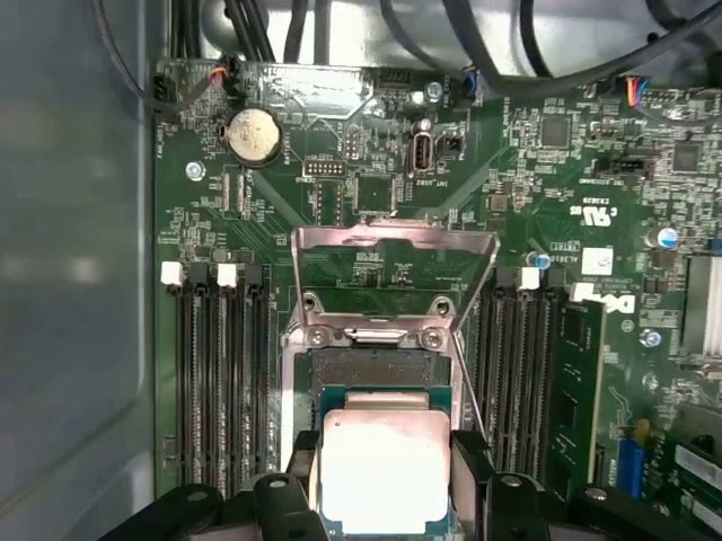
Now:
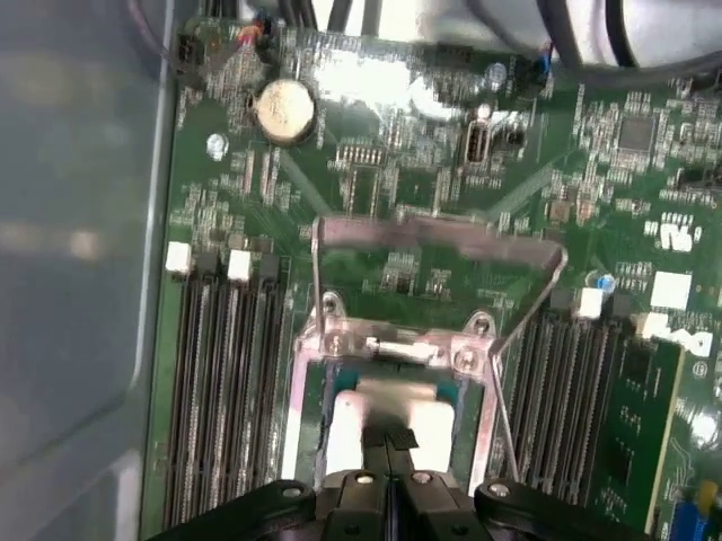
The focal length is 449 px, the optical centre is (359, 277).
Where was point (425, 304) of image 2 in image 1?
[392, 294]
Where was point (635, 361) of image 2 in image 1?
[570, 323]
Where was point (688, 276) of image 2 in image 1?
[610, 249]
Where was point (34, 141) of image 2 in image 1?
[49, 186]
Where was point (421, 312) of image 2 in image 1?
[389, 301]
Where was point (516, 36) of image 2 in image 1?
[448, 55]
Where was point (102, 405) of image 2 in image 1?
[115, 411]
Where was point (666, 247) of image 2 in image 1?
[589, 225]
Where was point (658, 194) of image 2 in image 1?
[578, 182]
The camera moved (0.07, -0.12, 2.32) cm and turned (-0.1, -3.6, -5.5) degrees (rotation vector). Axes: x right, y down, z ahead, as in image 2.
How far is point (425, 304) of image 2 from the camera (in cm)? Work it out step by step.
Match in image 1: (392, 294)
Lens distortion: small
Corrected for the turn = (392, 294) rotated by (0.1, 3.6, 5.5) degrees = (419, 298)
Disparity in x = 419 - 425 = -6 px, too small to triangulate
Depth: about 16.5 cm
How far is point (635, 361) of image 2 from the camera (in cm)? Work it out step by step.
Match in image 1: (570, 323)
Lens distortion: small
Corrected for the turn = (570, 323) rotated by (0.1, 3.6, 5.5) degrees = (600, 346)
Disparity in x = 600 - 635 = -35 px
Pixels from centre = 600 - 359 = 241 px
Depth = (focal length * move right - pixels from centre * move ahead) / disparity = (449 * 0.07 - 241 * 2.32) / (-35) = (31.43 - 559.12) / (-35) = -527.69 / (-35) = 15.1 cm
